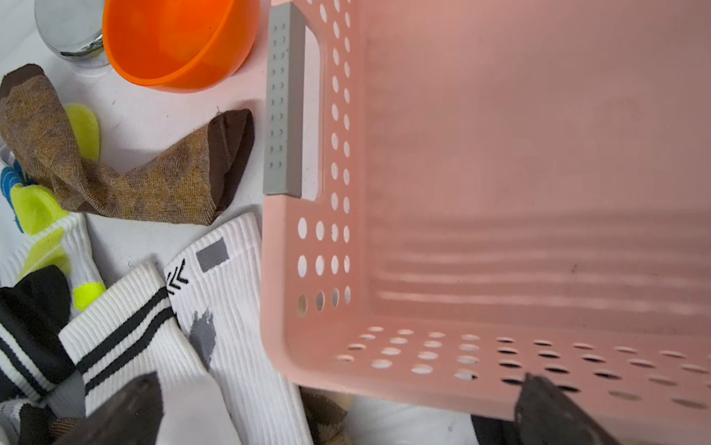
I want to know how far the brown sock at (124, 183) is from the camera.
approx. 24.5 centimeters
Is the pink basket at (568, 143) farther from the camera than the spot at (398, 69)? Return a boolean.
false
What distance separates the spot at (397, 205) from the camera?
approx. 20.7 centimeters
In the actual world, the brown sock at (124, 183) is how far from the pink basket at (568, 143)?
approx. 27.2 centimeters
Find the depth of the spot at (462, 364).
approx. 14.0 centimeters
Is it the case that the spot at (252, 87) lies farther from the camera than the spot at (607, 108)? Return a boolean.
true
